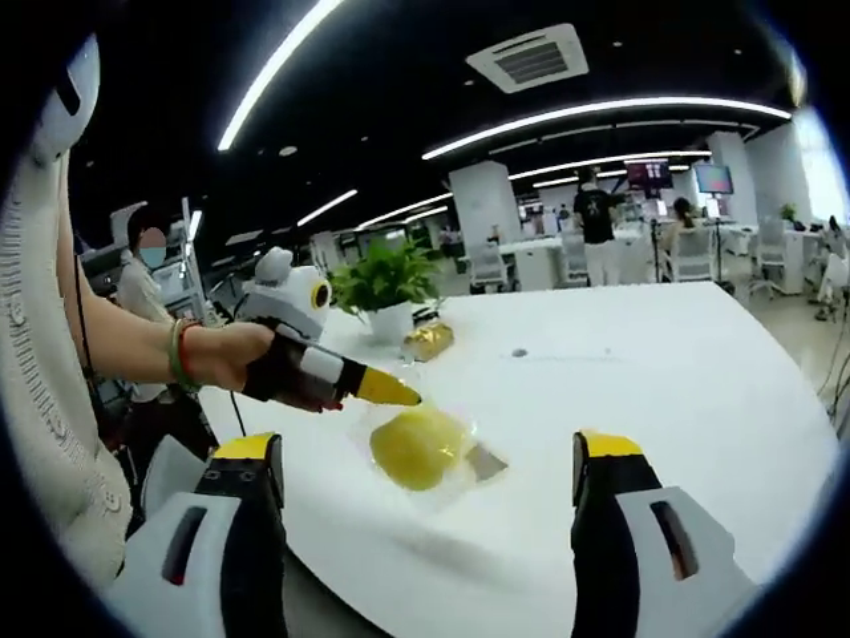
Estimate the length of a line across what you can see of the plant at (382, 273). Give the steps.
Physical span ~ 19.3 cm
Endpoints: (378, 246), (389, 307)
Span in the image = sqrt((389 - 378)**2 + (307 - 246)**2) = 62 px
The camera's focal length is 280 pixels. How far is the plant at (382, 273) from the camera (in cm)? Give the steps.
Depth = focal length * physical span / span in the image = 280 * 19.3 / 62 = 87.2 cm
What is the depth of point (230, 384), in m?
0.216
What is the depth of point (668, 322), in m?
0.528
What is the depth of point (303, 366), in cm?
20.5
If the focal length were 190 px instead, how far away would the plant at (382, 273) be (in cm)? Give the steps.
Depth = focal length * physical span / span in the image = 190 * 19.3 / 62 = 59.1 cm
